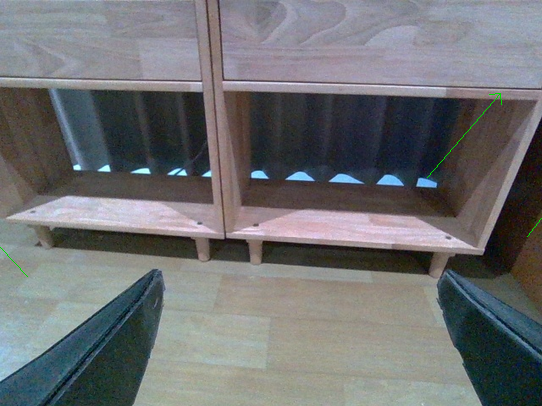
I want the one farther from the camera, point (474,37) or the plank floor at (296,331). the plank floor at (296,331)
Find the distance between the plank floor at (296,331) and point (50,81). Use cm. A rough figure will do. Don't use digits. seventy-two centimetres
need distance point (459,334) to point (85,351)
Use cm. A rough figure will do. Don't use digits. nine centimetres
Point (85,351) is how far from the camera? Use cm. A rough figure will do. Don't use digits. seven centimetres
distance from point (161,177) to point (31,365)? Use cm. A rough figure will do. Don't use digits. one hundred seven centimetres
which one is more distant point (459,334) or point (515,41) point (515,41)
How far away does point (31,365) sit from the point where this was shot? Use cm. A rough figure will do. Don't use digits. six centimetres
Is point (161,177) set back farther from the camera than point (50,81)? yes
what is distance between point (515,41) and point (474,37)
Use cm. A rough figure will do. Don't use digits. six centimetres
